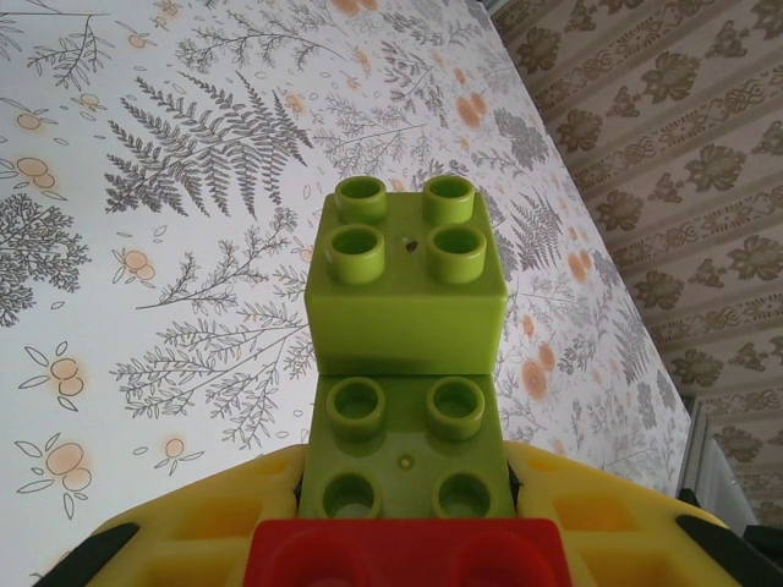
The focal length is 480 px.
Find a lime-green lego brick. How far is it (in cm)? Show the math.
Position in the image: (406, 459)
Edges: (308, 447), (503, 446)
Size in pixels = √((503 - 308)² + (447 - 446)²) = 195 px
True size ≈ 3.1 cm
Distance from the camera = focal length · true size / size in pixels = 480 · 3.1 / 195 = 7.6 cm
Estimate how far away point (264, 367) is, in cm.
26.8
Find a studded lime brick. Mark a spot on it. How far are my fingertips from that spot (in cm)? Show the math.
Where the fingertips would meet: pixel (404, 468), depth ≈ 9.4 cm
Studded lime brick: pixel (406, 294), depth ≈ 7.3 cm
Forward = object depth - fingertip depth = 7.3 - 9.4 = -2.1 cm
Right of the fingertips ≈ 0.0 cm
Down from the fingertips ≈ -3.4 cm
Total distance = √(forward² + right² + down²) = √((-2.1)² + 0.0² + (-3.4)²) = 4.0 cm
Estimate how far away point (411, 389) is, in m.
0.08
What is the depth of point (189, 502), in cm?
6.9
